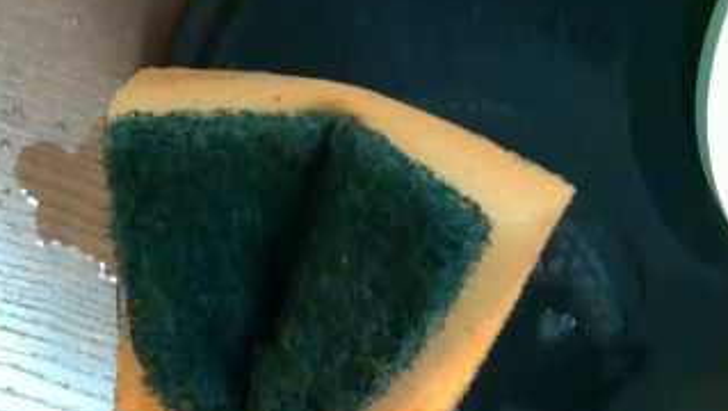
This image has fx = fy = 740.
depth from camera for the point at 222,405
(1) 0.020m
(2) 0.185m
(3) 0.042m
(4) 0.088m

4

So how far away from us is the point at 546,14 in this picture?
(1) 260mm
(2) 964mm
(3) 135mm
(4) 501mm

1

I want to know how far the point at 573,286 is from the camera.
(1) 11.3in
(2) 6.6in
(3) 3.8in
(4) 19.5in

1

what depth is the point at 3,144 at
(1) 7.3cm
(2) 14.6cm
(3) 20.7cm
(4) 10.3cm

3

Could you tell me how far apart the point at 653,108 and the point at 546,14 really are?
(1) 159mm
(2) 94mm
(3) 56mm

3

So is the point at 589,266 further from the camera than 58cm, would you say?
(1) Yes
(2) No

2

